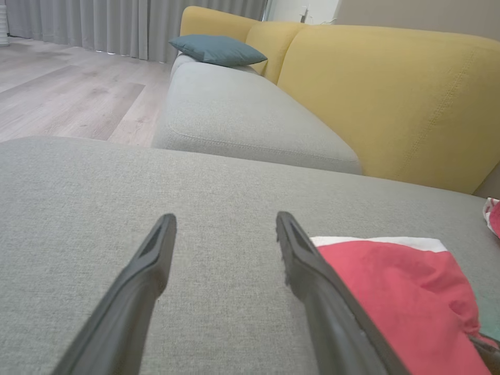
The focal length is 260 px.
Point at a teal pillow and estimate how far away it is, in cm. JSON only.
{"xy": [218, 50], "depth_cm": 149.7}
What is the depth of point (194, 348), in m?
0.168
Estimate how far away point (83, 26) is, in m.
2.976
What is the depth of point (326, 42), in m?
1.041
